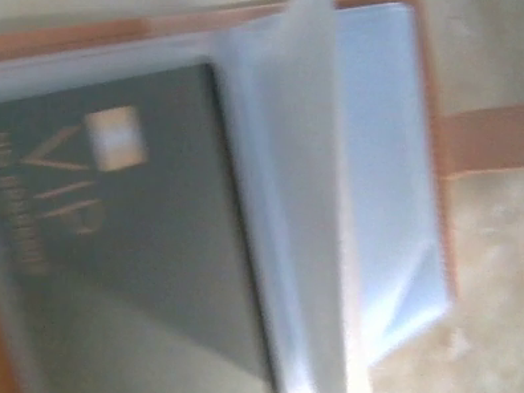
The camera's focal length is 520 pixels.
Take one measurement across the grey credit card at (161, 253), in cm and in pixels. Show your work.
Real size ≈ 5.2 cm
Edges: (10, 283), (245, 237)
Apparent size = √((245 - 10)² + (283 - 237)²) = 239 px
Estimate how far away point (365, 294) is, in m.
0.145
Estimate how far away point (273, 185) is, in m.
0.125
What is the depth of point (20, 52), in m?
0.096
